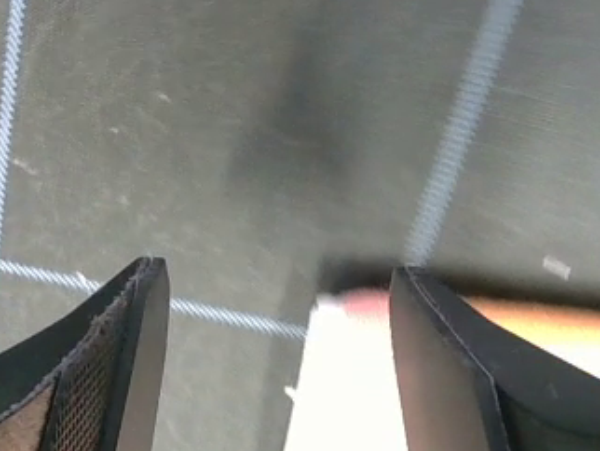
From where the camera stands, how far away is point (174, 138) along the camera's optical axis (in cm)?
17.2

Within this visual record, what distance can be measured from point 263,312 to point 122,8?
83 millimetres

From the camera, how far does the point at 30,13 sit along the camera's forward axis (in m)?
0.161

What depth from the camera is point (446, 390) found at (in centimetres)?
10.2

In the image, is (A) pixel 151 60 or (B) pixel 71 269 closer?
(A) pixel 151 60

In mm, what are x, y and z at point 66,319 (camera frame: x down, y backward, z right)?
(14, -112, -36)

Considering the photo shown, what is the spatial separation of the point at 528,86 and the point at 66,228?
0.116m

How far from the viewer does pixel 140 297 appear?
0.127 meters

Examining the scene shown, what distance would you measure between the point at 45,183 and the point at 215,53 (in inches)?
2.12

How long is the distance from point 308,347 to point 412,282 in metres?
0.069

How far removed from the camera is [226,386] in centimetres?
20.2

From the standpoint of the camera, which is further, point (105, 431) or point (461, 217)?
point (461, 217)

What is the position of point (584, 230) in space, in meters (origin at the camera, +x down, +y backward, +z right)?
(0.001, -0.179, 0.069)

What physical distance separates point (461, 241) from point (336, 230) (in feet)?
0.102

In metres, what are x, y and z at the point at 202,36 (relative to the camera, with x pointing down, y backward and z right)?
(-0.042, -0.162, -0.022)

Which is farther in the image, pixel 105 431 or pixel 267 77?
pixel 267 77

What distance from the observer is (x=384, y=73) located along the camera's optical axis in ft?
0.540

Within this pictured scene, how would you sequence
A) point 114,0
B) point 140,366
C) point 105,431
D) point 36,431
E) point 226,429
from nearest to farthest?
point 36,431 → point 105,431 → point 140,366 → point 114,0 → point 226,429

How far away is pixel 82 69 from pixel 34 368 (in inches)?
3.66

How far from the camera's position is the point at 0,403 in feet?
0.265

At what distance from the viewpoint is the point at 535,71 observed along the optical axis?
0.163 m

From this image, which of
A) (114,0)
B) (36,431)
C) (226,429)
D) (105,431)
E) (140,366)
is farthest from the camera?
(226,429)

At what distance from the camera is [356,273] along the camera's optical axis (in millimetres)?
186
